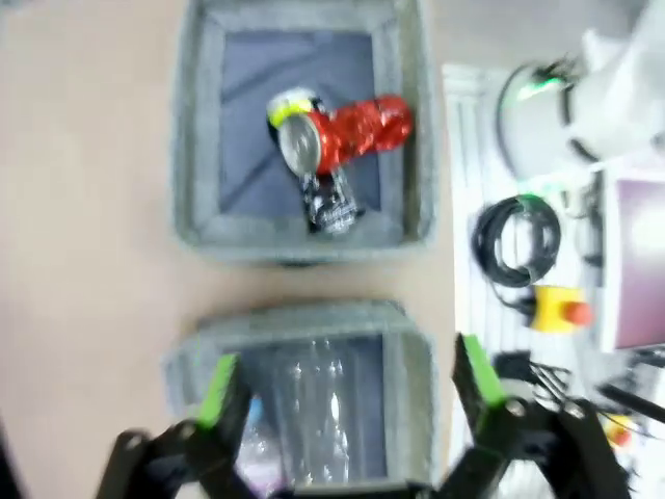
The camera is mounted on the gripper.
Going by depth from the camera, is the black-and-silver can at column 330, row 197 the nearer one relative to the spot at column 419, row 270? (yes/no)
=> yes
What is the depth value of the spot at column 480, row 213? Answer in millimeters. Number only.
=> 548
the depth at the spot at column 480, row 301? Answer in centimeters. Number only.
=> 55.7
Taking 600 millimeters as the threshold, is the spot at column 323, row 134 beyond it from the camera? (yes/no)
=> no
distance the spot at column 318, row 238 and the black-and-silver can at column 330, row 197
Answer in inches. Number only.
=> 1.9
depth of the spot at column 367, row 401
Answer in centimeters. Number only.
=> 38.3
